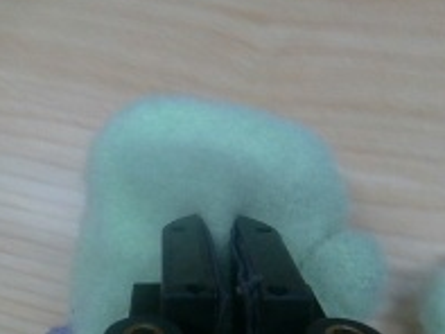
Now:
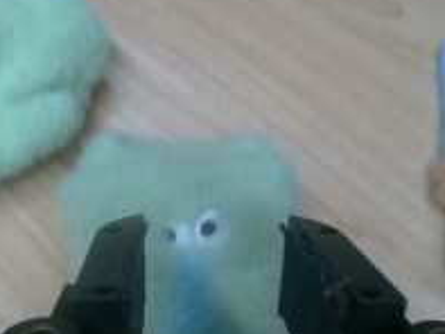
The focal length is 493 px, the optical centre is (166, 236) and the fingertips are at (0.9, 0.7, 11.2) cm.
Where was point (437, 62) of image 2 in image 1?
out of view
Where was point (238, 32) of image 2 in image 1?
[405, 99]
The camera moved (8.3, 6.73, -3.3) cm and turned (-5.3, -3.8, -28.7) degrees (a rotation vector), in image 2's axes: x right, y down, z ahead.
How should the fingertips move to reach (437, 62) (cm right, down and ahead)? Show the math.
In image 1: out of view, so can't triangulate
Depth by eye ≈ 19.4 cm
Right of the camera = (x − centre x) × depth ÷ focal length = (437 − 166) × 19.4 ÷ 493 = 10.7 cm
Down from the camera = (y − centre y) × depth ÷ focal length = (62 − 236) × 19.4 ÷ 493 = -6.8 cm
From the fingertips = (right, down, depth) − fingertips = (10.7, -6.8, 19.4) − (0.9, 0.7, 11.2) = (9.8, -7.5, 8.2) cm
If I closed now, would that point be between the fingertips? no
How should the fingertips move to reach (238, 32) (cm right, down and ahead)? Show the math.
In image 1: (405, 99)
Lens distortion: small
With the camera's turn undone = (405, 99) rotated by (5.3, 3.8, 28.7) degrees = (501, 194)
Parallax in x = 501 − 238 = 263 px
Pixels from centre = 501 − 166 = 335 px
Depth = (focal length × move right − pixels from centre × move ahead) ÷ parallax = (493 × 8.3 − 335 × (-3.3)) ÷ 263 = (4091.9 − (-1105.5)) ÷ 263 = 5197.4 ÷ 263 = 19.8 cm
Right of the camera = (x − centre x) × depth ÷ focal length = (238 − 166) × 19.8 ÷ 493 = 2.9 cm
Down from the camera = (y − centre y) × depth ÷ focal length = (32 − 236) × 19.8 ÷ 493 = -8.2 cm
From the fingertips = (right, down, depth) − fingertips = (2.9, -8.2, 19.8) − (0.9, 0.7, 11.2) = (2.0, -8.9, 8.6) cm
If I closed now, would that point be between the fingertips? no
